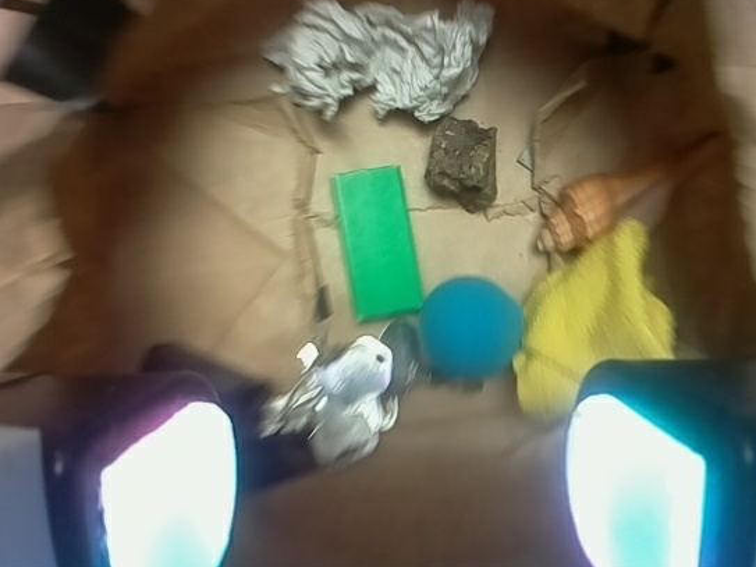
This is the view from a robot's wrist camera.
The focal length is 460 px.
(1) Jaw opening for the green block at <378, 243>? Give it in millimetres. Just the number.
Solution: 31
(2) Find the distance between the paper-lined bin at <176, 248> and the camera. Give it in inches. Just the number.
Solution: 8.0
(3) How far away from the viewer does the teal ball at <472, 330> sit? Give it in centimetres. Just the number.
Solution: 17.8
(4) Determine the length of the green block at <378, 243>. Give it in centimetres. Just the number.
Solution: 6.4
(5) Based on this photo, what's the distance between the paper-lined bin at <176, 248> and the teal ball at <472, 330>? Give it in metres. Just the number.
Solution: 0.135
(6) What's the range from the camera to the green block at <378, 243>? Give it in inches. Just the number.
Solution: 7.6
